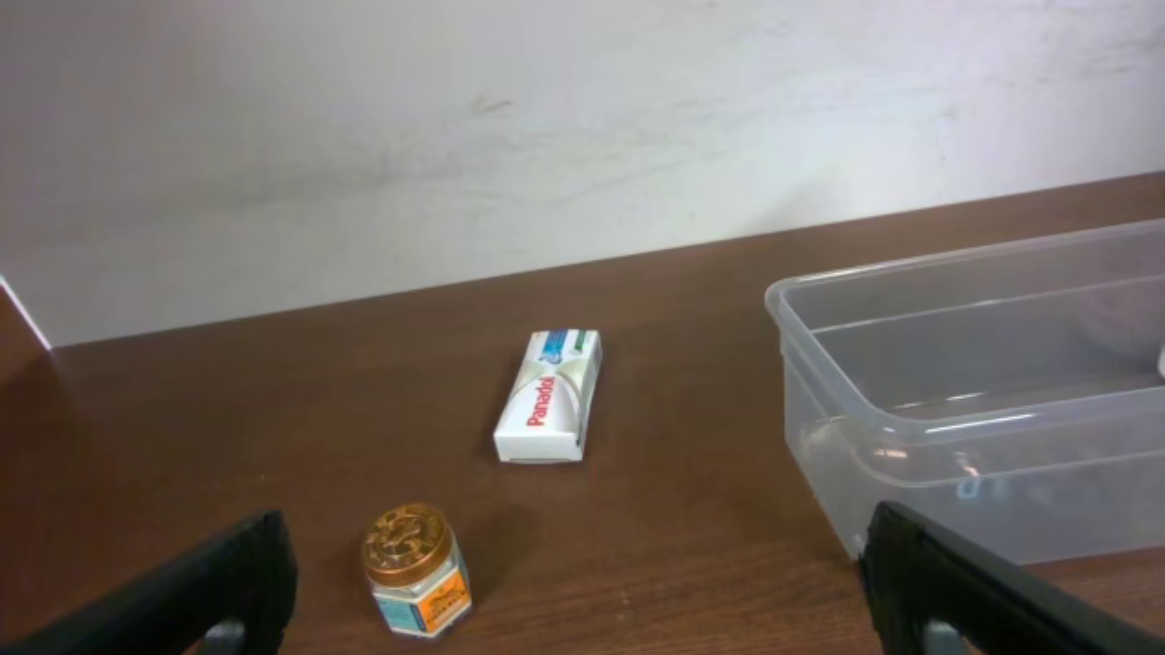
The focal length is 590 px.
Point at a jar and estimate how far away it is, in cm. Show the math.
Position in the image: (414, 564)
Edge pixels: (372, 587), (460, 557)
Size in the image = √((460 - 372)² + (587 - 557)²) = 93 px
Real size ≈ 3.8 cm
Distance = focal length × real size / size in the image = 590 × 3.8 / 93 = 24.1 cm
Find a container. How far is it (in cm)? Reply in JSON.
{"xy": [976, 390], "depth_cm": 35.0}
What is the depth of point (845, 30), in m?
0.54
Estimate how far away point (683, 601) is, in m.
0.27
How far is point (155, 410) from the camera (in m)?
0.48
